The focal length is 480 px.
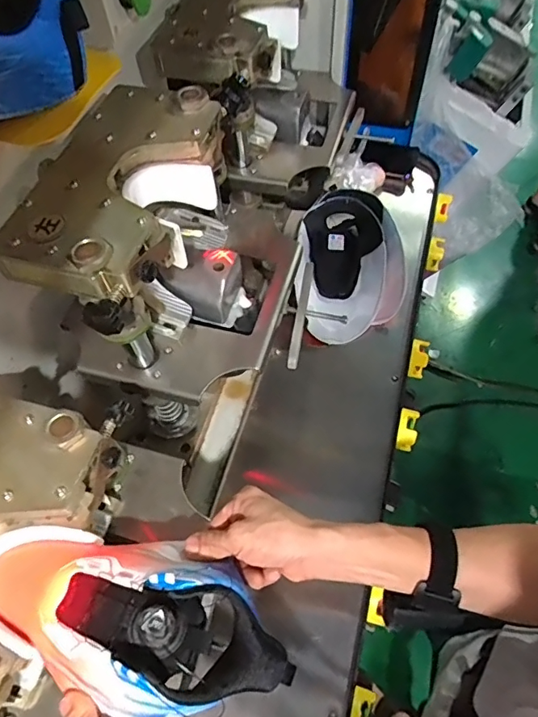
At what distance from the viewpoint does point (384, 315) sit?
2.694 feet

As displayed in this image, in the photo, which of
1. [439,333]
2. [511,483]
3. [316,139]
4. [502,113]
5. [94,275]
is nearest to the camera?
[94,275]

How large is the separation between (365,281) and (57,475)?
590mm

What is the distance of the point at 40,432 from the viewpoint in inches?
17.72

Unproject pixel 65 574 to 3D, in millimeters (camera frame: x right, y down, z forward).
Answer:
(-174, 185, 413)

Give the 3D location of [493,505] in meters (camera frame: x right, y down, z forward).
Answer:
(0.713, 0.467, 1.526)

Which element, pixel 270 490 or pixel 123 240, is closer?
pixel 123 240

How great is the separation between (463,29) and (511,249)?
1112 mm

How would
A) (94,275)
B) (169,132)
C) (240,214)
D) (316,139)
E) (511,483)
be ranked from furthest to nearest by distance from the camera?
(511,483) → (316,139) → (240,214) → (169,132) → (94,275)

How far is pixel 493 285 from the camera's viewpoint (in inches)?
77.32

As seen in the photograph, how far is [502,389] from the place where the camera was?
169.2 cm

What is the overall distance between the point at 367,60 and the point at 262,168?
25.06 inches

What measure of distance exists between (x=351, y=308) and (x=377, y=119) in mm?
591

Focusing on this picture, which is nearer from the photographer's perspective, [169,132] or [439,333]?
[169,132]

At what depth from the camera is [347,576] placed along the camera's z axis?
41.8 cm

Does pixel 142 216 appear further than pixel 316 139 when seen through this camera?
No

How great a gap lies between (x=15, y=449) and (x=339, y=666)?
438 millimetres

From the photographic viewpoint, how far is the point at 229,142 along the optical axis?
74.1cm

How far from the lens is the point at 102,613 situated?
15.31 inches

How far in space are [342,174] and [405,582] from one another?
78.0cm

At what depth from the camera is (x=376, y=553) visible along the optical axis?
41.0cm

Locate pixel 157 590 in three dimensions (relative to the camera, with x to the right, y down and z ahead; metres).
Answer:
(-0.090, 0.188, 0.389)
